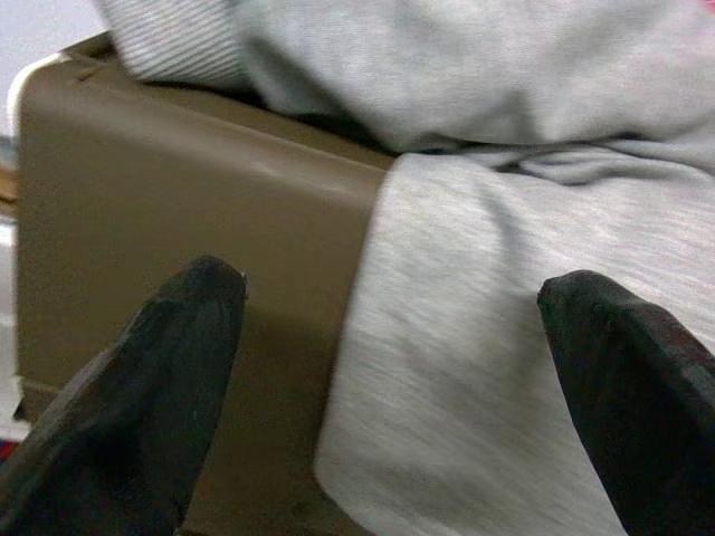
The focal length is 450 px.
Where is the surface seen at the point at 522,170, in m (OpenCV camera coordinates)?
(0.048, -0.027, 0.128)

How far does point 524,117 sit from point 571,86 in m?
0.014

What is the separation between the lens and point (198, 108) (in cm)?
12.6

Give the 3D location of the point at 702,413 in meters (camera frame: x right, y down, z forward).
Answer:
(0.044, 0.019, 0.057)

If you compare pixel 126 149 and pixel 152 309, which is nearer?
pixel 152 309

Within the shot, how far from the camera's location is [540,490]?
0.379 ft

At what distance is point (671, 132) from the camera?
11.8cm

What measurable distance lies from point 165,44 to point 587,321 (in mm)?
126

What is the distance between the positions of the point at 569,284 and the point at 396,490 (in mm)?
82

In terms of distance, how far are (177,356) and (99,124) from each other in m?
0.089

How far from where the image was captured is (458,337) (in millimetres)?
119

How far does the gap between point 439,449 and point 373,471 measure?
0.078ft

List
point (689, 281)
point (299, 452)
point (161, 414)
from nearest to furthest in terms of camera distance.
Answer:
point (161, 414), point (689, 281), point (299, 452)

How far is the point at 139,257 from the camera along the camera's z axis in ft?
0.430

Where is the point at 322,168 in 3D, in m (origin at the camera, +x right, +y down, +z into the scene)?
(-0.009, -0.027, 0.124)

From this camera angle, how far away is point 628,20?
0.117 m

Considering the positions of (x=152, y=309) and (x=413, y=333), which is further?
(x=413, y=333)

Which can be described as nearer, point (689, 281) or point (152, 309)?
point (152, 309)

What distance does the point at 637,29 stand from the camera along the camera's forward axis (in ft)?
0.383

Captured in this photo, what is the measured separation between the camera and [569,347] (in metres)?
0.090

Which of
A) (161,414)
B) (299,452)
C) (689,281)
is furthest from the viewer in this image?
(299,452)

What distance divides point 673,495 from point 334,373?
90 mm

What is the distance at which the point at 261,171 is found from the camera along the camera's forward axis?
123mm
